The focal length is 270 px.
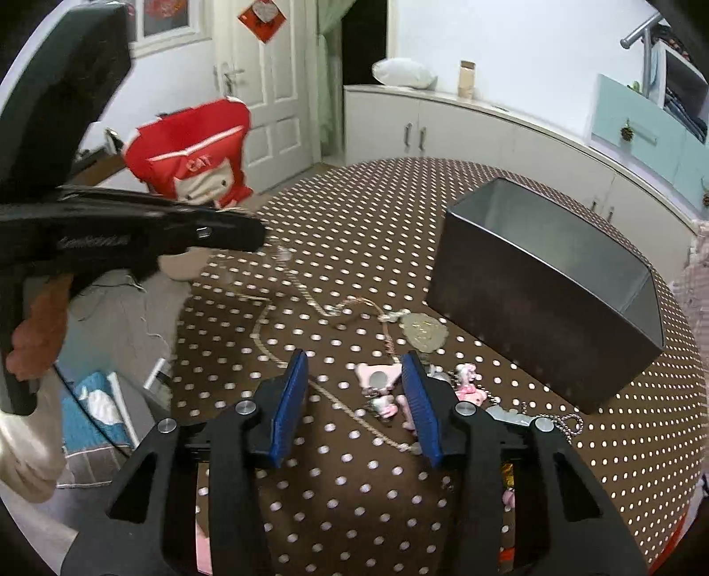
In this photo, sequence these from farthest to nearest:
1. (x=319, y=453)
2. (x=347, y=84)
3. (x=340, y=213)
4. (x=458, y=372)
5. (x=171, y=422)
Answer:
(x=347, y=84) → (x=340, y=213) → (x=458, y=372) → (x=319, y=453) → (x=171, y=422)

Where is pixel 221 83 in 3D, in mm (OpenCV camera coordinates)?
(-780, -1209, 1129)

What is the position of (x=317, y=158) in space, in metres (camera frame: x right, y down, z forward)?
(-0.323, -1.155, 2.227)

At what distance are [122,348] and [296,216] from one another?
1235 millimetres

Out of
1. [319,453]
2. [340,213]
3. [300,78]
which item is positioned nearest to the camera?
[319,453]

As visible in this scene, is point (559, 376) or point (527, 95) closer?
point (559, 376)

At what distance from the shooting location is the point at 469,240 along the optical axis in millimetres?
125

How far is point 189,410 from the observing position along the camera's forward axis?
0.388 feet

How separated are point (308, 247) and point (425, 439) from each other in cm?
17.4

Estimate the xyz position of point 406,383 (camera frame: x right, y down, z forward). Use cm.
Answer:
(2.1, 3.9, 10.6)

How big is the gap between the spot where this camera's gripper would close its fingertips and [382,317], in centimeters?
4.1

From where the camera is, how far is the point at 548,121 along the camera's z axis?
855 millimetres

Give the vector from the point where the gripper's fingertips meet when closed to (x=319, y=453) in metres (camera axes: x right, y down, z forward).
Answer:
(-0.017, 0.039, -0.021)

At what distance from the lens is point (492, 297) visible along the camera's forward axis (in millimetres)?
131

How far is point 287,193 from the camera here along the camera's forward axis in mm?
288

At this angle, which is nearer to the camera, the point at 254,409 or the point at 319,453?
the point at 254,409

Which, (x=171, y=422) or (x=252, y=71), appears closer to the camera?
(x=171, y=422)

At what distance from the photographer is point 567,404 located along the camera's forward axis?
11.5cm

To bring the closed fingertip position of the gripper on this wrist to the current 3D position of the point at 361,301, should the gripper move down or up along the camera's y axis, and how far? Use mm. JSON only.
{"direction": "up", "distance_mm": 29}

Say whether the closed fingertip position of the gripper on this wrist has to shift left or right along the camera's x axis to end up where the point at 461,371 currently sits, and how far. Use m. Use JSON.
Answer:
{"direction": "right", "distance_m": 0.054}

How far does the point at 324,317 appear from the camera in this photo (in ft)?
0.542

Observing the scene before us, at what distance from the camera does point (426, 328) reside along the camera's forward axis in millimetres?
158

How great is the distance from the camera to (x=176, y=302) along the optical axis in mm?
1091

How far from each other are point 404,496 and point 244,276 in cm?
17.4

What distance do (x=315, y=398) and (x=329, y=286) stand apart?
8.0cm

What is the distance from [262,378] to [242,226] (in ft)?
0.260

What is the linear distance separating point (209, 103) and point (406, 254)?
0.923 meters
